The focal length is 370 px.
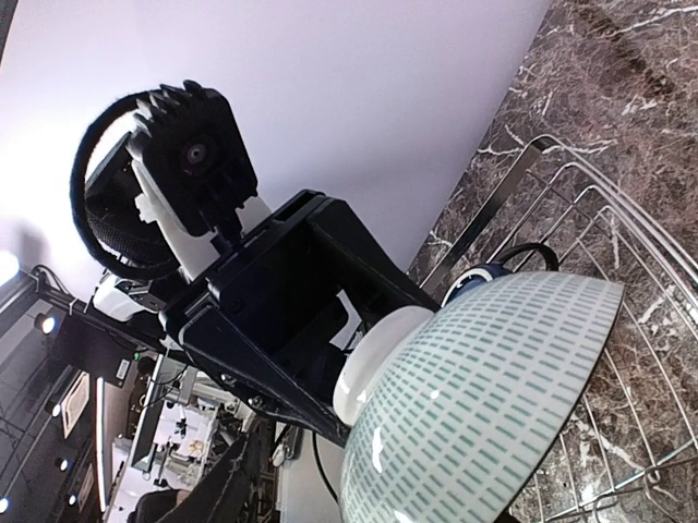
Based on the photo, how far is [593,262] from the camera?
0.28m

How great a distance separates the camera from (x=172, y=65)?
0.52 meters

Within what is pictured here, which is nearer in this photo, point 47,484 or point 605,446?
point 605,446

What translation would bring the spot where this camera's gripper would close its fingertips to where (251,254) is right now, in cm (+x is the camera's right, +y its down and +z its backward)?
(-3.8, -5.5, -6.6)

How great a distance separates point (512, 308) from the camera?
68 mm

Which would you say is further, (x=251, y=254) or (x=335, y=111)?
(x=335, y=111)

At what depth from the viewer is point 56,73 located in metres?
0.49

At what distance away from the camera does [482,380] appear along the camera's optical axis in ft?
0.20

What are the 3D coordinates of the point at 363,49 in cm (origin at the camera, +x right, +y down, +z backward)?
(4.0, -34.1, -53.2)

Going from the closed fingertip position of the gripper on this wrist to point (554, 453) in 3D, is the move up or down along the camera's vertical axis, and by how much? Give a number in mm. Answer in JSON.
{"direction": "down", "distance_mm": 101}

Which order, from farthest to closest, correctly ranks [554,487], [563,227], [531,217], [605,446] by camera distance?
[531,217] > [563,227] > [554,487] > [605,446]

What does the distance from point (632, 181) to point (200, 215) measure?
33.8 cm

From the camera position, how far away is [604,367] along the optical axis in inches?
8.98

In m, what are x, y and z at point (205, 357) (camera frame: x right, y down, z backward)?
(-0.050, 0.036, -0.131)

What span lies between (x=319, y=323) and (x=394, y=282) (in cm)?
5.7

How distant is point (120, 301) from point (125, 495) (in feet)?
10.48

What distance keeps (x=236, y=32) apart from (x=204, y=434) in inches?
148.20

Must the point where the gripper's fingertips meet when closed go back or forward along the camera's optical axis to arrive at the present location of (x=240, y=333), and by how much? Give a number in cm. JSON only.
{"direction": "forward", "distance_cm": 4.2}

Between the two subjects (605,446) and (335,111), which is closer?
(605,446)

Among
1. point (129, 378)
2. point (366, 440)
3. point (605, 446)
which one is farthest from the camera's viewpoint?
point (129, 378)

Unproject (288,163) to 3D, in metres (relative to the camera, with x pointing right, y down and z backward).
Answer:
(-0.085, -0.166, -0.612)

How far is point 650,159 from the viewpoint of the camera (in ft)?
0.78

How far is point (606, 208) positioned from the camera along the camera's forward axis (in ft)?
0.91

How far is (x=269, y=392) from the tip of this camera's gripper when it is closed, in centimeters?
3.9

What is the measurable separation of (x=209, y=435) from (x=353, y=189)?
3.58 meters

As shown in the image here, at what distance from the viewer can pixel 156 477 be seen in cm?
261.0

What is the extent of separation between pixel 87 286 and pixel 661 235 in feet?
3.09
